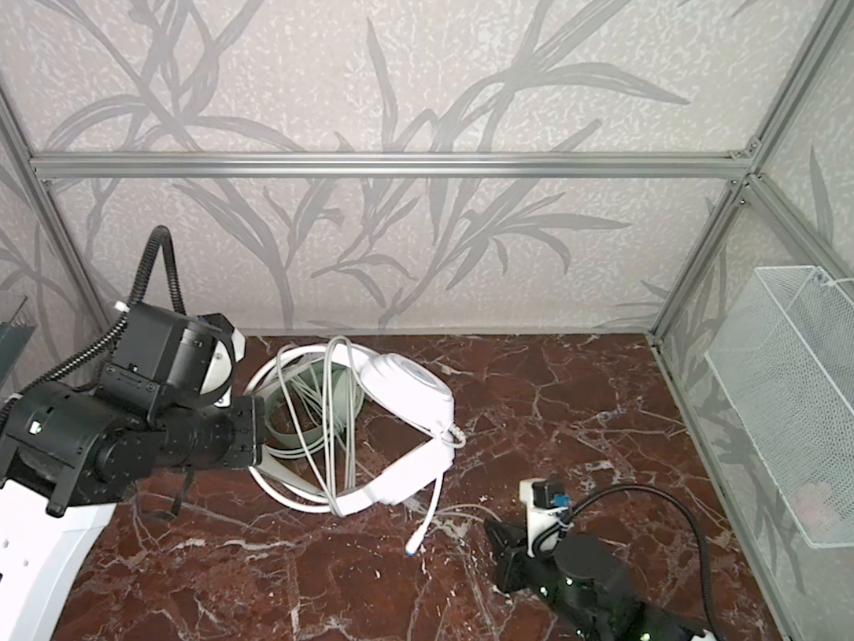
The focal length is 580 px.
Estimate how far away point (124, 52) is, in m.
0.846
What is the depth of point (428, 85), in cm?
89.4
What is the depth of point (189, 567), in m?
0.911
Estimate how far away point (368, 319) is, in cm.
125.6
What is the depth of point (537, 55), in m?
0.861
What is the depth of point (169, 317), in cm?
42.2
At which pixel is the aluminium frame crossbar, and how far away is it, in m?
(695, 164), 0.965 m
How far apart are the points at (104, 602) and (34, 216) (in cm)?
66.0
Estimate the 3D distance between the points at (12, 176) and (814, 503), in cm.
127.3
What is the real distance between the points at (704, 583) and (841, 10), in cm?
82.8
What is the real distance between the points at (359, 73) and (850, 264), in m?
0.752
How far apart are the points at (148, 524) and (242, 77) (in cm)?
72.1
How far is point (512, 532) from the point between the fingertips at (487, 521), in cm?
7.4
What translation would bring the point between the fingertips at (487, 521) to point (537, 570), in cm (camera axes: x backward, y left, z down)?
11.2, -3.5, 3.2
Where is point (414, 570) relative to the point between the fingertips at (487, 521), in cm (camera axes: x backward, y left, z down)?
-9.7, 9.4, 10.0
